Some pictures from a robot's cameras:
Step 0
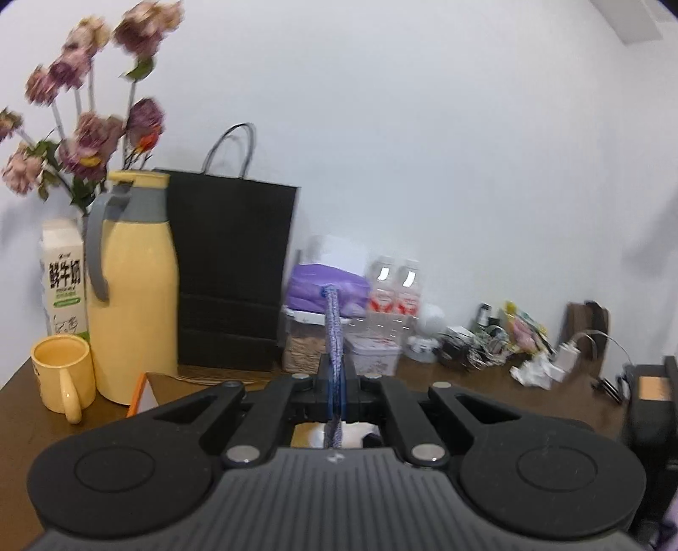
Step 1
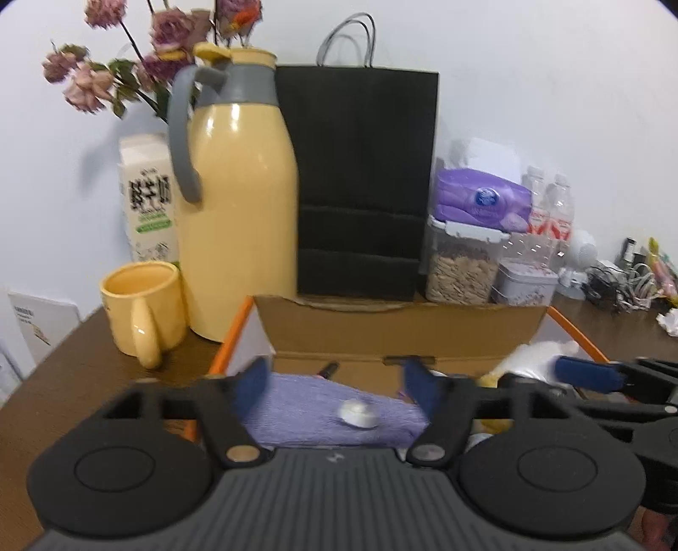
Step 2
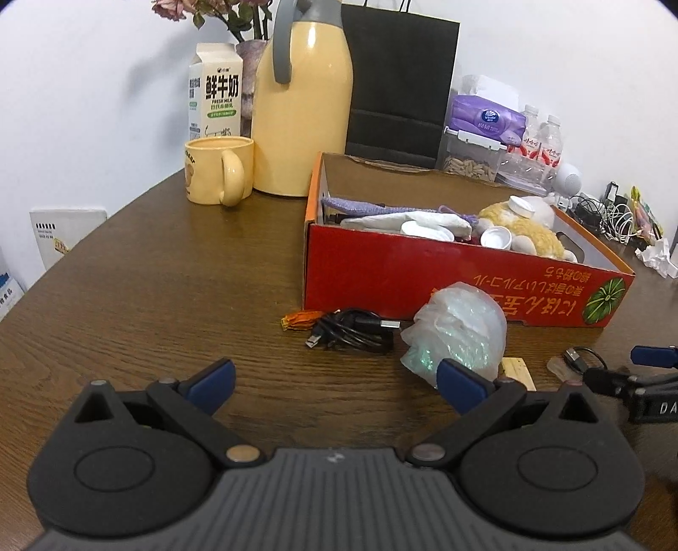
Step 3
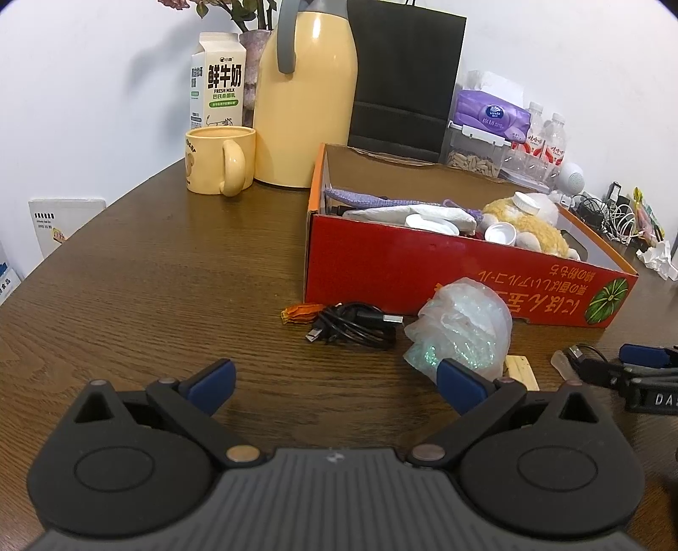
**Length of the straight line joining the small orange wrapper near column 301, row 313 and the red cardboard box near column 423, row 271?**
~85 mm

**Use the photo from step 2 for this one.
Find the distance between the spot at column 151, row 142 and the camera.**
~609 mm

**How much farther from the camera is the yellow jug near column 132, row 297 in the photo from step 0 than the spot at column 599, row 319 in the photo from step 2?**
87 mm

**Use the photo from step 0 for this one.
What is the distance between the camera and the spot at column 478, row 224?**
~743 mm

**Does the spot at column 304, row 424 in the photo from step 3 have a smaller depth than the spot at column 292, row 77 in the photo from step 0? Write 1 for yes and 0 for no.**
1

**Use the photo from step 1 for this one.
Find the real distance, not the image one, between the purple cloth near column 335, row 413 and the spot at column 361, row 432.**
~28 mm

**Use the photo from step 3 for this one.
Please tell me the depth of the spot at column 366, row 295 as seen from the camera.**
~216 mm

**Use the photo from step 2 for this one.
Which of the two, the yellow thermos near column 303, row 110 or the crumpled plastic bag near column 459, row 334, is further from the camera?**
the yellow thermos

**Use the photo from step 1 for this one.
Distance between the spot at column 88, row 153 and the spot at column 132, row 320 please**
~530 mm

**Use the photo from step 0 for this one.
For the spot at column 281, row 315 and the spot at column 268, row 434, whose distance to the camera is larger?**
the spot at column 281, row 315

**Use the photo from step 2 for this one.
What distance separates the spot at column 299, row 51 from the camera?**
~312 mm

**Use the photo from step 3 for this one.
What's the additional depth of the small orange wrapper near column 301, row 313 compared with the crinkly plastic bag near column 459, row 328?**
~55 mm

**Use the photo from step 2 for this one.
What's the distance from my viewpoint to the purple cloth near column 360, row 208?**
~264 mm

